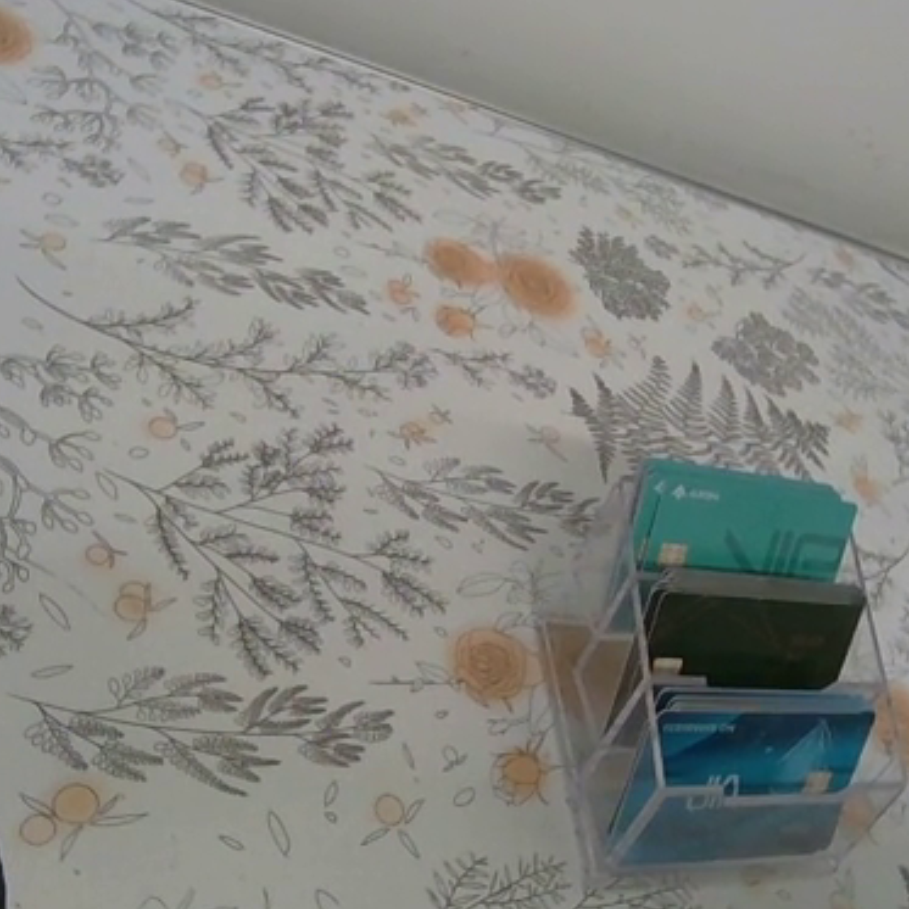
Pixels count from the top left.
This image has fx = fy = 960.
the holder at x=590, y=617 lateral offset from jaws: 4.7 centimeters to the right
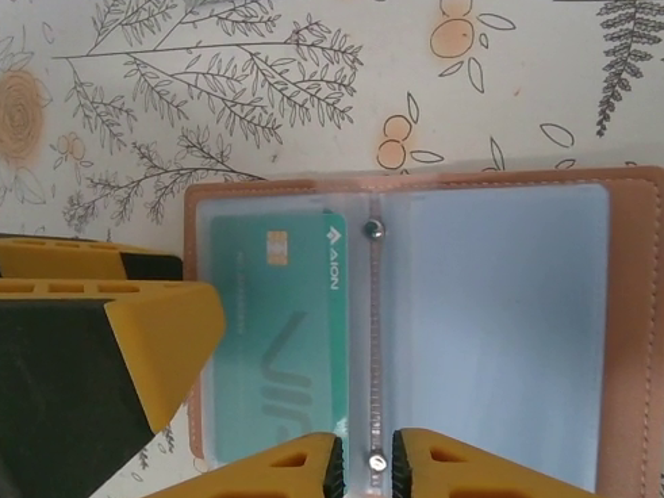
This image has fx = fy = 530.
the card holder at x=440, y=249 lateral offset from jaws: 2.1 centimeters to the right
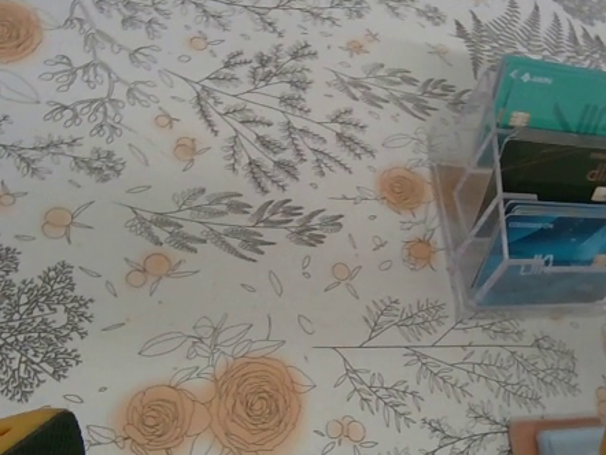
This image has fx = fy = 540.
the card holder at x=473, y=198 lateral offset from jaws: 7.2 centimeters to the right
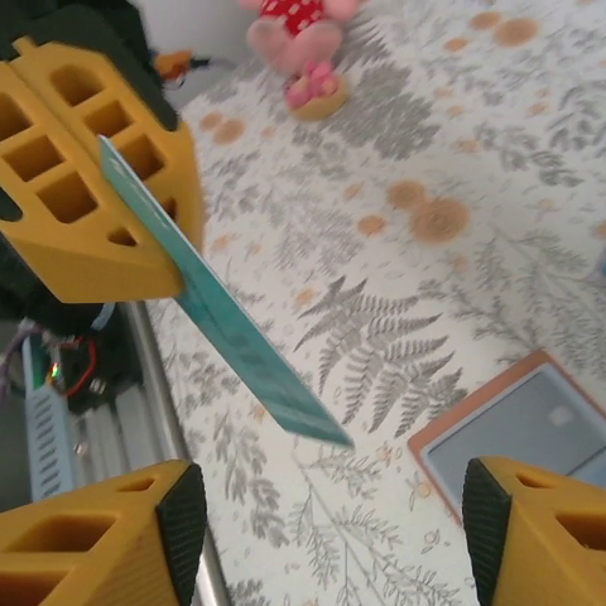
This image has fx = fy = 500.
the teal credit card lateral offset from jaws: 2.4 centimeters to the left
